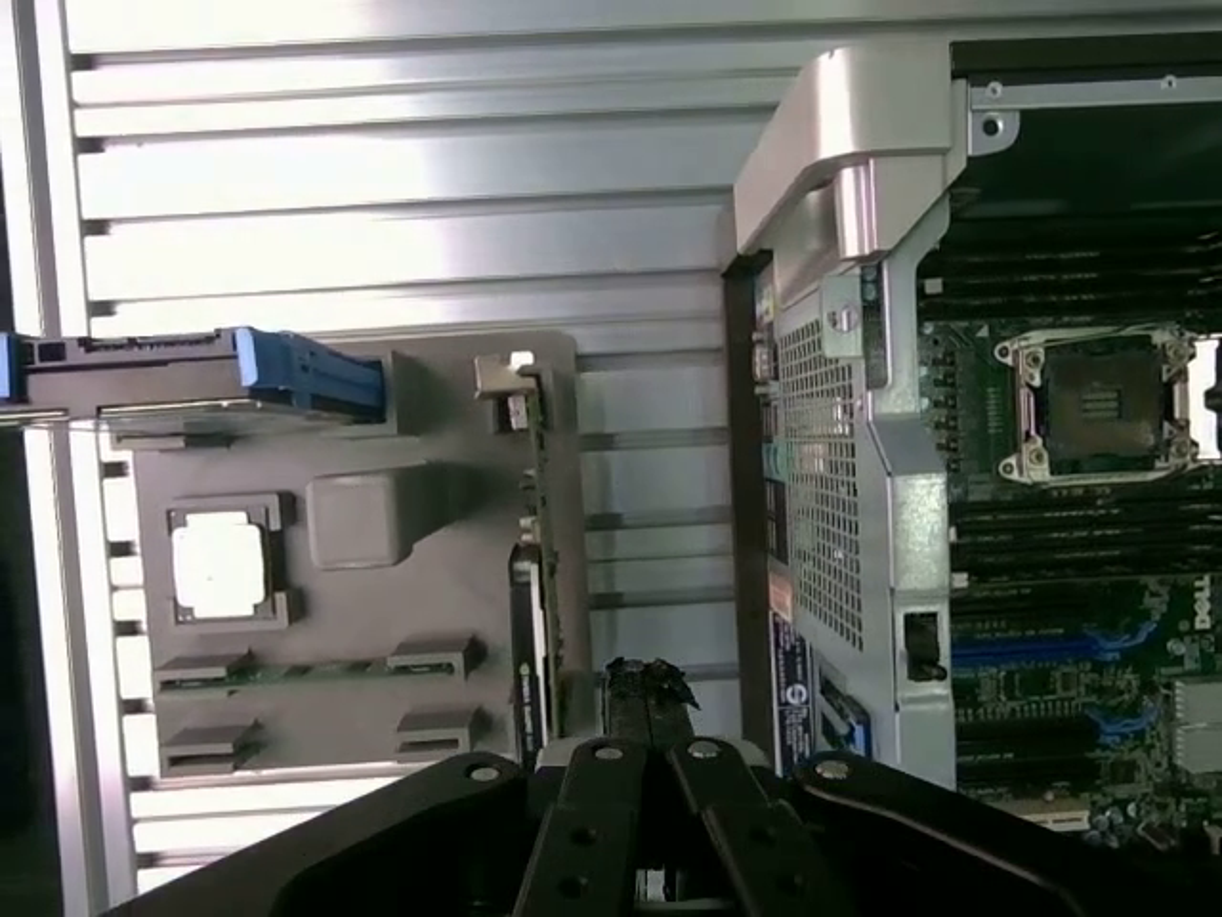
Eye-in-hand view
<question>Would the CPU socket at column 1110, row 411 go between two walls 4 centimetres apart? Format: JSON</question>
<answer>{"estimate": false}</answer>
